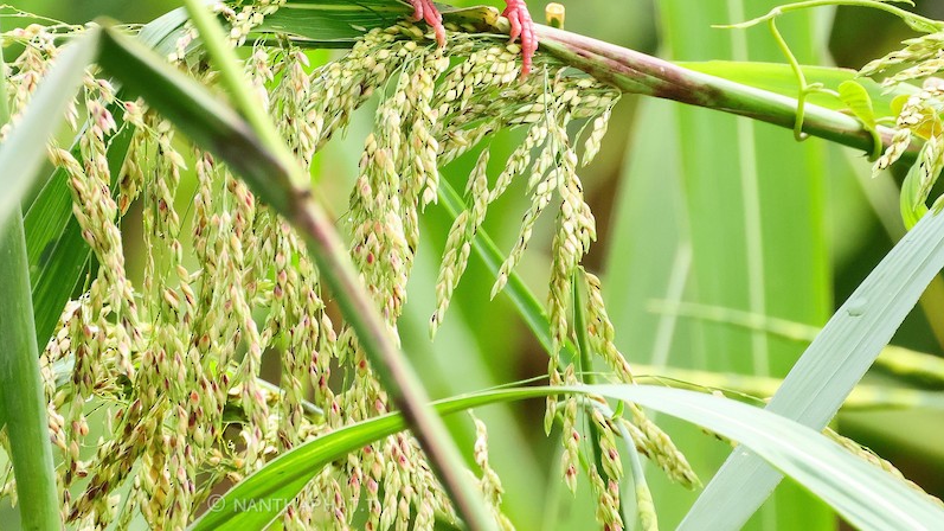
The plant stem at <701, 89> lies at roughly 55 centimeters from the camera.
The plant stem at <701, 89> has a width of 1 centimeter.
